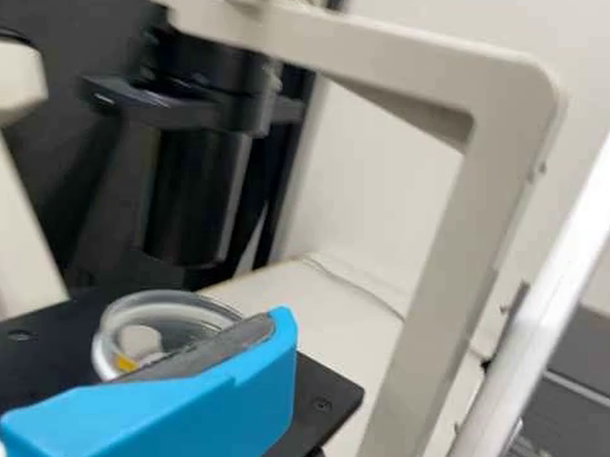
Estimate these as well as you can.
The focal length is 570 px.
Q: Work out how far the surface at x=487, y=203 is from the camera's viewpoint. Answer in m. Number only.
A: 0.200
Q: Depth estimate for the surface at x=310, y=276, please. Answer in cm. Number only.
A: 102.2
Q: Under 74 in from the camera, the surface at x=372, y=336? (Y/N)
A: Y
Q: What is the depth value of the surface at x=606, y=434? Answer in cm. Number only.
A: 44.8
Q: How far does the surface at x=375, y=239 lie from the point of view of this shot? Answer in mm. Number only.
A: 1074
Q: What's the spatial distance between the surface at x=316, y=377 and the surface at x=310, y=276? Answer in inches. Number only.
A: 25.9
